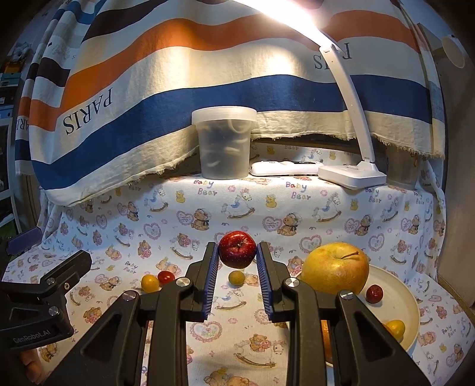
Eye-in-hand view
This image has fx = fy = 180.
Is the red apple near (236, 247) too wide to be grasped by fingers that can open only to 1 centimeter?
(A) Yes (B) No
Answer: A
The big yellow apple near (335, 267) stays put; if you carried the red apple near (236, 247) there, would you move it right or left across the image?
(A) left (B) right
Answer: B
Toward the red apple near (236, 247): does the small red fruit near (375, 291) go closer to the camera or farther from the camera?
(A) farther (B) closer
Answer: B
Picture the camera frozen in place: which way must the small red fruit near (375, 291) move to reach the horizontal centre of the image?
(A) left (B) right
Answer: A
